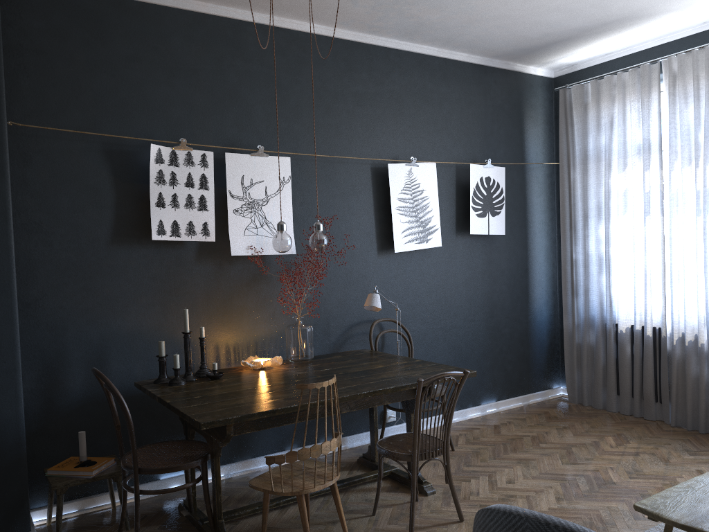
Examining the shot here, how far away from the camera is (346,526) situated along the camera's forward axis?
2.87 m

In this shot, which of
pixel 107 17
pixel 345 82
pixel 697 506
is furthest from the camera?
pixel 345 82

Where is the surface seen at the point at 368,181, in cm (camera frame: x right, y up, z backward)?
(11, 70, -455)

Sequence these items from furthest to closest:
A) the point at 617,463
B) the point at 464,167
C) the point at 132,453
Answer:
the point at 464,167 → the point at 617,463 → the point at 132,453

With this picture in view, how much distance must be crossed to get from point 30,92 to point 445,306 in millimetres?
3238

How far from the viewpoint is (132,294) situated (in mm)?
3633

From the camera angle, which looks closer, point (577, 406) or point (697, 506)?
point (697, 506)

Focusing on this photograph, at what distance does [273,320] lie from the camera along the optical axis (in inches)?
163

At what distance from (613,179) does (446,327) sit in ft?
6.05

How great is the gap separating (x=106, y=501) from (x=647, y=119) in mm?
4605

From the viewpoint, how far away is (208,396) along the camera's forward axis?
3069 mm

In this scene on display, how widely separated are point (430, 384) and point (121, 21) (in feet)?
8.91

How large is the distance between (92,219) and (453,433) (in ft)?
9.75

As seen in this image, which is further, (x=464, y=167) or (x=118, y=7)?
(x=464, y=167)

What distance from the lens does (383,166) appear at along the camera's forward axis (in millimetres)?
4618

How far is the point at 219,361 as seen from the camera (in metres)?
3.93

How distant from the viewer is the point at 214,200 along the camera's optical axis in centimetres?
390

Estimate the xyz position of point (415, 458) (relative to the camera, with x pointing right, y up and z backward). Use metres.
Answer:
(0.30, -0.91, -3.04)

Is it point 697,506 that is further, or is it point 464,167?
point 464,167

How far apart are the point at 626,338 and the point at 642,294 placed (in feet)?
1.25

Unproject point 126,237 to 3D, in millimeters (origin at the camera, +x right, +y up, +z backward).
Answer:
(-1341, 223, -3609)

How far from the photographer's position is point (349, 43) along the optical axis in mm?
4440

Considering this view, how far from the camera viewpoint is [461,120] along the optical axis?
5044 millimetres
